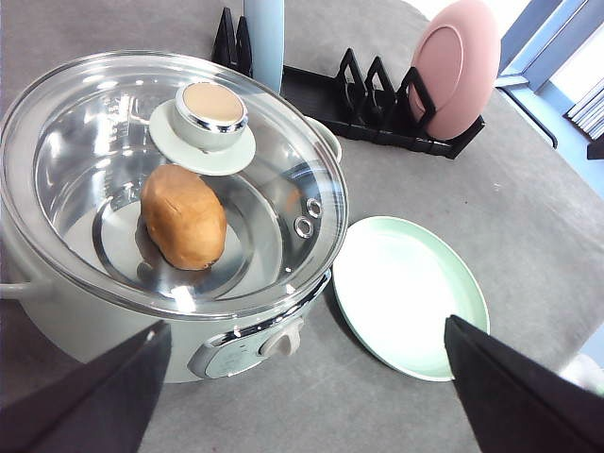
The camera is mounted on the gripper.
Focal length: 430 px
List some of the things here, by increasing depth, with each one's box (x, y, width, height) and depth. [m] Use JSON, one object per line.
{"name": "white electric cooking pot", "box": [0, 51, 348, 331], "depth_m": 0.334}
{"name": "light blue cylinder", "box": [243, 0, 41, 93], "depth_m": 0.446}
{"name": "light green plate", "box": [333, 217, 157, 164], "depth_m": 0.517}
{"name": "pink plate", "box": [410, 0, 90, 140], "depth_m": 0.598}
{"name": "black dish rack", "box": [211, 8, 274, 151], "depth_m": 0.665}

